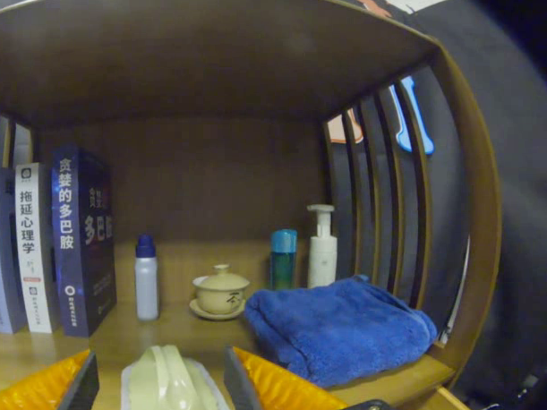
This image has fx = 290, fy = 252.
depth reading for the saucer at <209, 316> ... 35.0 cm
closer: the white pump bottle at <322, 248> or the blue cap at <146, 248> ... the blue cap
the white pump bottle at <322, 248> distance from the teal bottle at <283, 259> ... 7.0 cm
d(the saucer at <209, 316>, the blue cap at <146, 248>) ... 13.5 cm
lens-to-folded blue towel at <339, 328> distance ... 23.6 cm
